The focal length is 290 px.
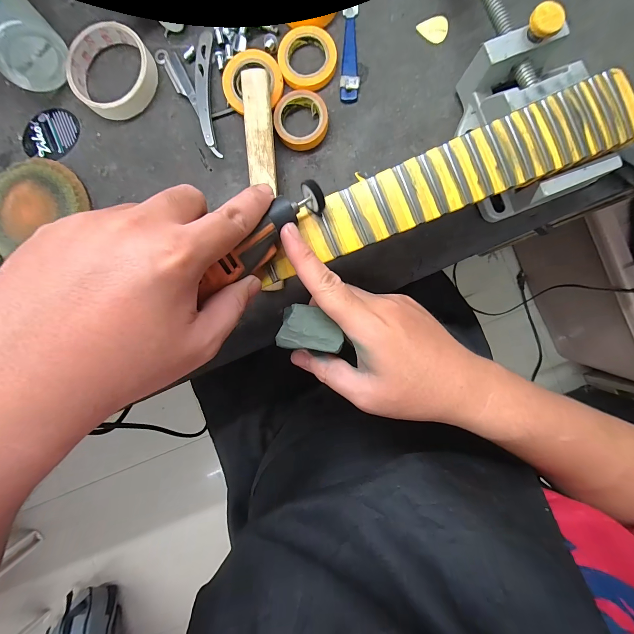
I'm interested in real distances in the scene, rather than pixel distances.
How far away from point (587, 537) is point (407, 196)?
268 millimetres

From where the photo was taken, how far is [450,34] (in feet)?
0.939

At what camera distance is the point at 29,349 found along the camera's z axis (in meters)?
0.122

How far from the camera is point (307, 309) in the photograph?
0.748 ft

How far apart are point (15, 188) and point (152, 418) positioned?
0.960 meters

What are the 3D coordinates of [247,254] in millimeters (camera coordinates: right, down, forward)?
(-48, -43, 202)

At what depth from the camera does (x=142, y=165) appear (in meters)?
0.311

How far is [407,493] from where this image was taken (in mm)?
209

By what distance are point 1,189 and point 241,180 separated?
257 millimetres

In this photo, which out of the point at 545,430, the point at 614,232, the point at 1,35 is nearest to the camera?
the point at 545,430

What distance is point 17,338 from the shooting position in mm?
121

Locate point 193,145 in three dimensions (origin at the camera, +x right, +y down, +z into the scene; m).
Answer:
(-0.129, -0.179, 0.308)

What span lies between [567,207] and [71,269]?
1.270 ft

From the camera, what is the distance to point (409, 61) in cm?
29.0

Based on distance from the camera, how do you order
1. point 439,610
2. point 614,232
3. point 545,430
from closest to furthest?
point 439,610
point 545,430
point 614,232

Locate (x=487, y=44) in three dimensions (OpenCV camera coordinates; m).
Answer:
(0.137, -0.220, 0.237)

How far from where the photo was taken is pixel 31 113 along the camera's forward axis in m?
0.318

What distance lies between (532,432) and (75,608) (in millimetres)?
1542

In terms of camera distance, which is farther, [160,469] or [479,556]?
[160,469]

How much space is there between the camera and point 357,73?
29.2 centimetres

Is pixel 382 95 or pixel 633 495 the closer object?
pixel 633 495

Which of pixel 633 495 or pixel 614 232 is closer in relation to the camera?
pixel 633 495

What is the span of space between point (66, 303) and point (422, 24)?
384mm
